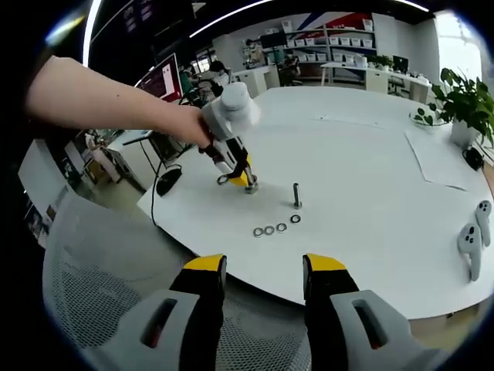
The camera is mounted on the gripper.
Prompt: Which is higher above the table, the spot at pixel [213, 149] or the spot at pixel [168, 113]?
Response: The spot at pixel [168, 113]

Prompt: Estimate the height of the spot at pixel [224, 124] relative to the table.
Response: 7.3 in

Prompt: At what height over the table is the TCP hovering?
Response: 5.3 in

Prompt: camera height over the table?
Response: 10.4 in

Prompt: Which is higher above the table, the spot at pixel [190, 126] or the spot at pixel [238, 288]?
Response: The spot at pixel [190, 126]

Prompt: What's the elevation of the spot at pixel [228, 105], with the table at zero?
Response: 8.4 in

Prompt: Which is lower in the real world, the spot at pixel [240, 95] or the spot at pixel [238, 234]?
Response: The spot at pixel [238, 234]

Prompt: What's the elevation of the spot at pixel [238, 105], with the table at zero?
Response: 8.2 in

